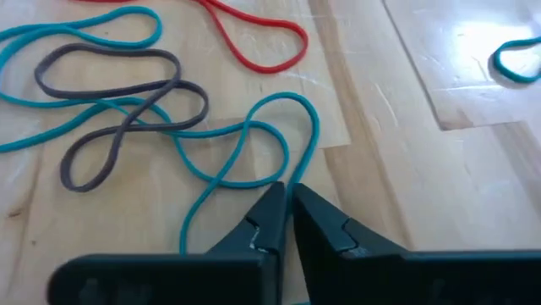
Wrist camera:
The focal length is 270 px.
the spot at pixel (x=204, y=62) camera range: 0.129 m
the spot at pixel (x=101, y=185) camera range: 0.103 m
the spot at pixel (x=95, y=164) camera range: 0.105 m
the spot at pixel (x=349, y=21) camera range: 0.143 m
the spot at pixel (x=522, y=188) camera range: 0.105 m
the spot at pixel (x=48, y=206) camera range: 0.098 m
distance from camera to the spot at pixel (x=187, y=69): 0.127 m
Distance (the spot at pixel (x=48, y=206), the spot at pixel (x=101, y=185)): 0.018 m
